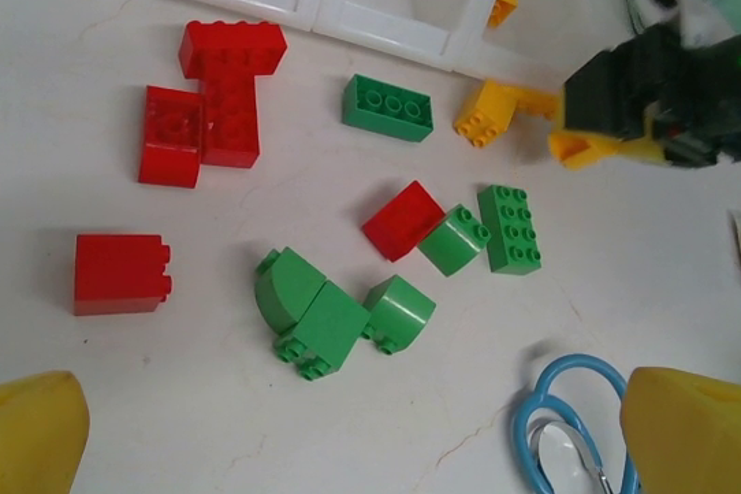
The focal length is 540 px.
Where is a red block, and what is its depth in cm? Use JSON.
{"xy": [119, 267], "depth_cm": 25.1}
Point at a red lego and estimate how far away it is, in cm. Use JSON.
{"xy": [174, 112], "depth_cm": 30.9}
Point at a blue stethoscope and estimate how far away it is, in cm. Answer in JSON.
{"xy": [539, 400], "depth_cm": 34.5}
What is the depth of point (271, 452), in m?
0.276
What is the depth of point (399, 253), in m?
0.342
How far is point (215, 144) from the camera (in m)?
0.310
